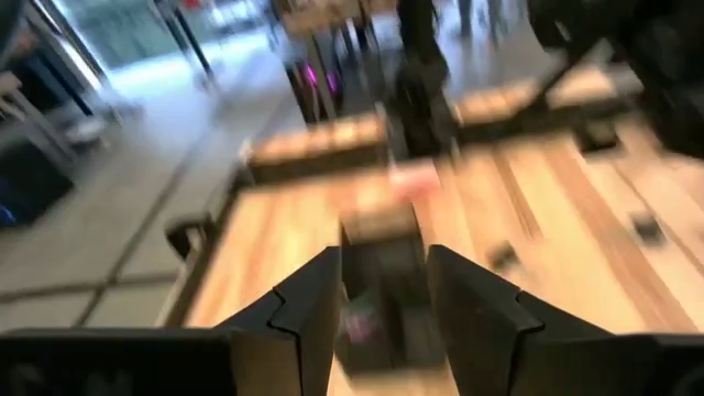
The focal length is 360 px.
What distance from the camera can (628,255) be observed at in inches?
16.03

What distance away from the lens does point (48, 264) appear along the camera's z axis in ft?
7.317

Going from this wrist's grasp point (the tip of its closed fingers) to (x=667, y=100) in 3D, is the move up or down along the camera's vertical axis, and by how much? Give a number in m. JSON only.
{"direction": "up", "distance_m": 0.092}

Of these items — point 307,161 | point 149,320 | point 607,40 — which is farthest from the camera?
point 149,320

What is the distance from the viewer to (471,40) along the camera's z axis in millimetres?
3165

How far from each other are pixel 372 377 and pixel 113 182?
3182mm

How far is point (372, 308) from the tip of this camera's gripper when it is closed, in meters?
0.277

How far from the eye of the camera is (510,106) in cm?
69.1

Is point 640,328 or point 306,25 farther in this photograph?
point 306,25

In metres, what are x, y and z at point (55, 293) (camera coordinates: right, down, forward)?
(-1.699, 0.519, 2.003)

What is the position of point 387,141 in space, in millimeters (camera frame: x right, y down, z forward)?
(63, -114, 673)

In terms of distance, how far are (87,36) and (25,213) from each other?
267.5 centimetres

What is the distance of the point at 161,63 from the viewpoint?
4420 mm

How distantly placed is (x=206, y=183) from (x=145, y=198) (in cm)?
47.7

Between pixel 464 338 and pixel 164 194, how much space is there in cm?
279.6

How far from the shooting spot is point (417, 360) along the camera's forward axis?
0.375m

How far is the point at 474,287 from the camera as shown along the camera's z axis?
76 millimetres

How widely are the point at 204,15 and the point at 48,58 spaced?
1569mm

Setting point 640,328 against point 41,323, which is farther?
point 41,323

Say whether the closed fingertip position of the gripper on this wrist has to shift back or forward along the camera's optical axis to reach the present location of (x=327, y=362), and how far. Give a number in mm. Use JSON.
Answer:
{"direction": "back", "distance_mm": 25}

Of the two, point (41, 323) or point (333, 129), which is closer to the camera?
point (333, 129)

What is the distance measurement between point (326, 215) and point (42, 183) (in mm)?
3119

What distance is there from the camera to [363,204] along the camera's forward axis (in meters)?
0.596

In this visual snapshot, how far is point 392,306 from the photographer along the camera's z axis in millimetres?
411

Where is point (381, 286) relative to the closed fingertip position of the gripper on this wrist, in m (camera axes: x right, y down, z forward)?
(0.021, 0.080, 0.306)

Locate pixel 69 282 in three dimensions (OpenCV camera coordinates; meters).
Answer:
(-1.649, 0.466, 2.041)

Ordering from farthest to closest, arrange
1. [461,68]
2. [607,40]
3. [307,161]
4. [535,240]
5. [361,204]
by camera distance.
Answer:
[461,68] → [307,161] → [361,204] → [535,240] → [607,40]
